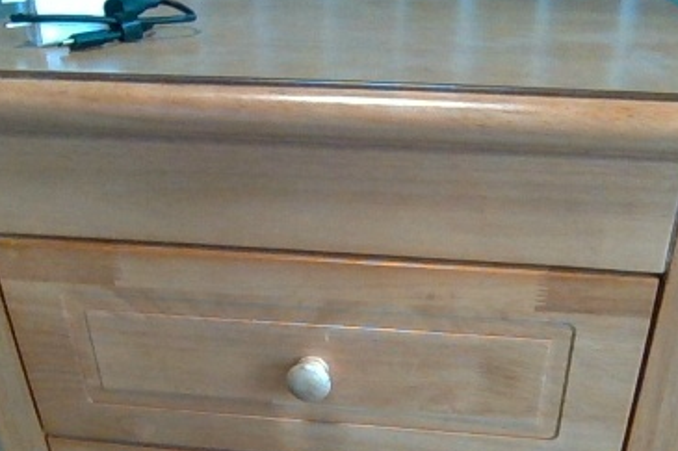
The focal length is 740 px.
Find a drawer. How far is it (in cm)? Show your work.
Location: (456, 368)
Opposite edges: (16, 341), (636, 380)
Span in pixels = sqrt((636 - 16)**2 + (380 - 341)**2) = 621 px
True span ~ 36.6 cm
Distance from the camera = focal length * true span / span in pixels = 740 * 36.6 / 621 = 43.6 cm
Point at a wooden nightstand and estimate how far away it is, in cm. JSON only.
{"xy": [370, 257], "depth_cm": 39.2}
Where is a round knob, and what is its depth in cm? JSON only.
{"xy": [307, 381], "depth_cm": 41.9}
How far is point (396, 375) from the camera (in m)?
0.429
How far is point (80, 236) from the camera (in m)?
0.406
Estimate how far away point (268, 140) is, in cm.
35.6
